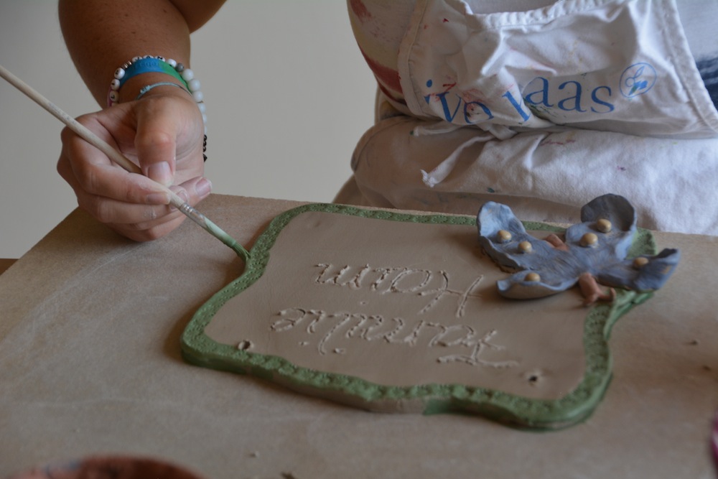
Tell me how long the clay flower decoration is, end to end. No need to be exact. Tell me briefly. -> It's about 112 mm long.
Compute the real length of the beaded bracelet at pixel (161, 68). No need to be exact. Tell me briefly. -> Around 68 mm, longest side.
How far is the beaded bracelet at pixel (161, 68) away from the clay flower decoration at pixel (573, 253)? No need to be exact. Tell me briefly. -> It comes to 331 mm.
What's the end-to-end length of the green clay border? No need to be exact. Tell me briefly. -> Looks like 214 mm.
